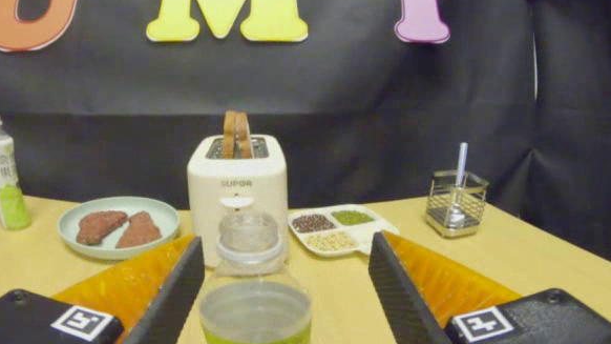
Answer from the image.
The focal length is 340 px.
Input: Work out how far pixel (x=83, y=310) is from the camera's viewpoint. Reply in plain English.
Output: From the viewpoint of this photo, pixel (x=83, y=310) is 7.6 centimetres away.
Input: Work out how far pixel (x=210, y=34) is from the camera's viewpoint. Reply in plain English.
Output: From the viewpoint of this photo, pixel (x=210, y=34) is 59.2 centimetres away.
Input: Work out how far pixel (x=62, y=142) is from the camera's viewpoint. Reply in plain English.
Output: From the viewpoint of this photo, pixel (x=62, y=142) is 55.6 centimetres away.
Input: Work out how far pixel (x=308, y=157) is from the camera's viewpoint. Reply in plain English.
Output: From the viewpoint of this photo, pixel (x=308, y=157) is 70.4 centimetres away.
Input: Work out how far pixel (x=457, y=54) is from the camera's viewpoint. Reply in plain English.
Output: From the viewpoint of this photo, pixel (x=457, y=54) is 73.2 centimetres away.
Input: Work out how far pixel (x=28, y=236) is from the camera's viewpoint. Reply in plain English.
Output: From the viewpoint of this photo, pixel (x=28, y=236) is 38.5 centimetres away.
